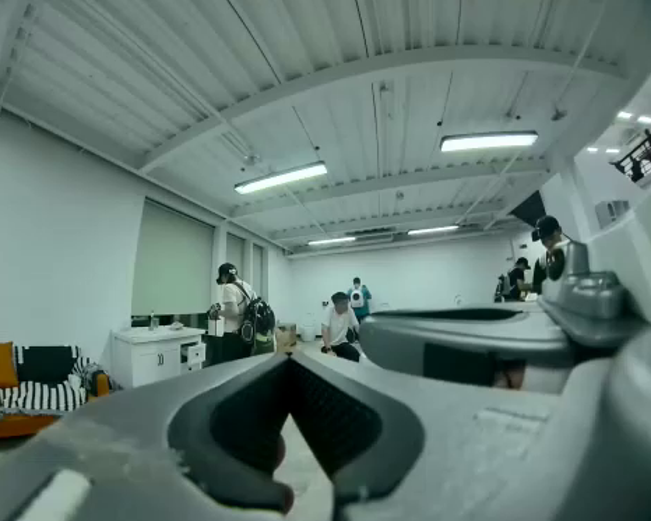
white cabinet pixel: <159, 349>
